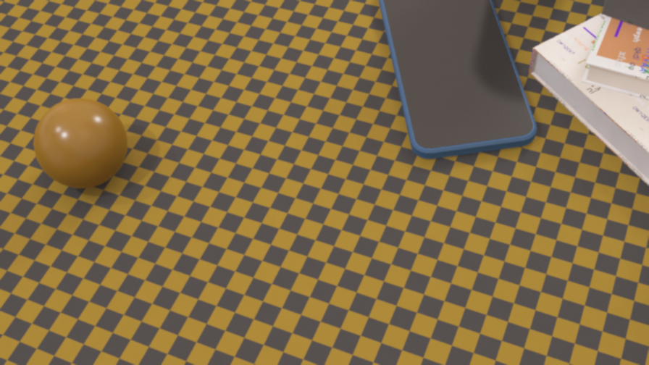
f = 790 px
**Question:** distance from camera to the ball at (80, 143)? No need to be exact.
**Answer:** 40 cm

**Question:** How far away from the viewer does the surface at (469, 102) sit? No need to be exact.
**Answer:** 44 cm

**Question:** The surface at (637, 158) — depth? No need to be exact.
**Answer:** 41 cm

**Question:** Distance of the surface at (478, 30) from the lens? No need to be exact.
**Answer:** 47 cm

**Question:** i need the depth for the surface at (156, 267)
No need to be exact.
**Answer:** 40 cm

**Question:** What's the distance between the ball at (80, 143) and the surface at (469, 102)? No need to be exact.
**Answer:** 21 cm

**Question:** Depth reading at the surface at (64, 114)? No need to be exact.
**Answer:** 41 cm

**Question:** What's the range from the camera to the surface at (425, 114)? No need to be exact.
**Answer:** 44 cm

